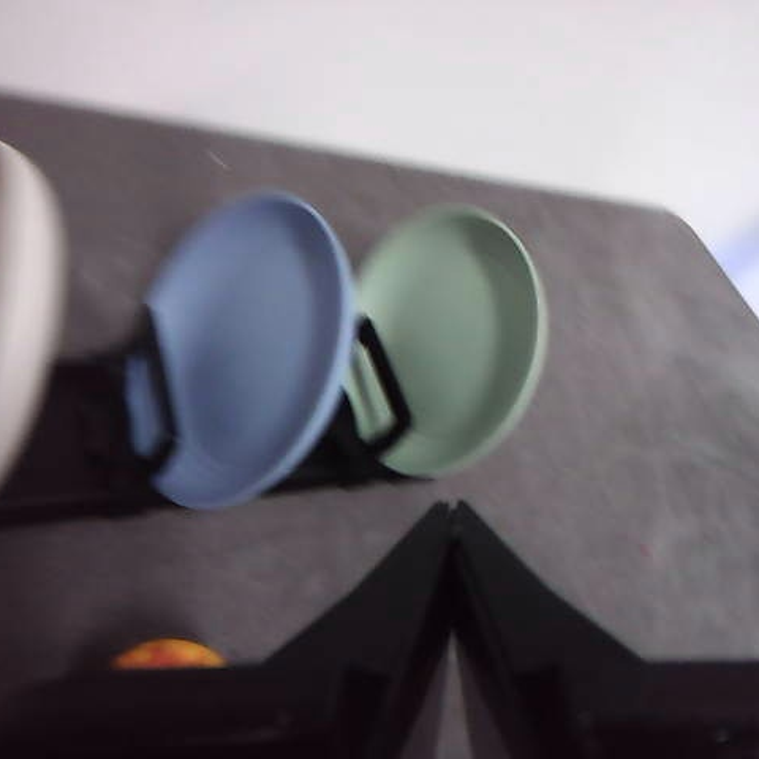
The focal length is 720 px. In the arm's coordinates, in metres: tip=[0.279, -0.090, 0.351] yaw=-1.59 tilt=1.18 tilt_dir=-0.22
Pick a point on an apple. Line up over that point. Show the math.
Apple: pixel (166, 652)
Where the gripper would land: below the image
Offset right in the image ≈ -0.018 m
Offset up in the image ≈ 0.096 m
Image right, in the arm's axes = (cos(yaw), sin(yaw)) = (cos(-1.59), sin(-1.59)) = (-0.019, -1.000)
Image up, in the arm's axes = (-sin(yaw), cos(yaw)) = (1.000, -0.019)
Move = offset right · image right + offset up · image up = -0.018 · (-0.019, -1.000) + 0.096 · (1.000, -0.019) = (0.096, 0.016) m
Goal = tip + move = (0.279, -0.090) + (0.096, 0.016) = (0.375, -0.074) m
Length of the move = √(0.096² + 0.016²) = 0.097 m
Lined up already (within 0.02 m)? 0.097 ≥ 0.02, so no
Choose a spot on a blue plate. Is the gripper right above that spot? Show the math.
Blue plate: pixel (241, 350)
Where the gripper would land: below the image
Offset right in the image ≈ -0.028 m
Offset up in the image ≈ 0.278 m
Image right, in the arm's axes = (cos(yaw), sin(yaw)) = (cos(-1.59), sin(-1.59)) = (-0.019, -1.000)
Image up, in the arm's axes = (-sin(yaw), cos(yaw)) = (1.000, -0.019)
Move = offset right · image right + offset up · image up = -0.028 · (-0.019, -1.000) + 0.278 · (1.000, -0.019) = (0.279, 0.023) m
Goal = tip + move = (0.279, -0.090) + (0.279, 0.023) = (0.558, -0.067) m
Length of the move = √(0.279² + 0.023²) = 0.280 m
Lined up (within 0.02 m)? 0.280 ≥ 0.02, so no
